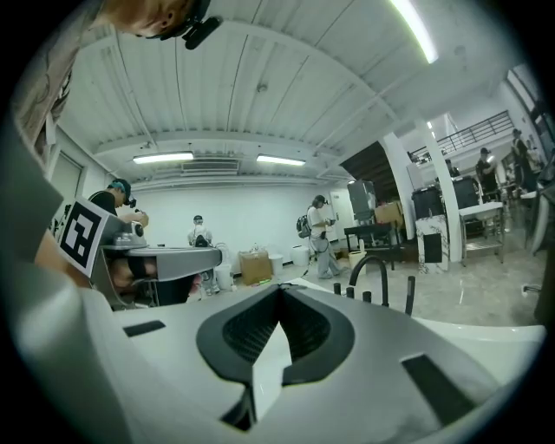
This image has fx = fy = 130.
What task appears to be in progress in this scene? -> Someone appears to be operating a hand-held gripper in a shared workspace, although the specific task is not clear.
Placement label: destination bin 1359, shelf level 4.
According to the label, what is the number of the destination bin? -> Bin 1359
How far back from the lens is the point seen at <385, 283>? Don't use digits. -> forty-two centimetres
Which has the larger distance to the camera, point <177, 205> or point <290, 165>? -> point <290, 165>
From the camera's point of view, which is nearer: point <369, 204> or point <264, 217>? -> point <369, 204>
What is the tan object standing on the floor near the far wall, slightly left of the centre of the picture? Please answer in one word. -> Box
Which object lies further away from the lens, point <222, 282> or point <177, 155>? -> point <222, 282>
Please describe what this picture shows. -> A fisheye view from a gripper shows a bright indoor workspace with a white ribbed ceiling, several people standing or seated around the room, tables, and boxes, with the gripper's dark jaws in the foreground.
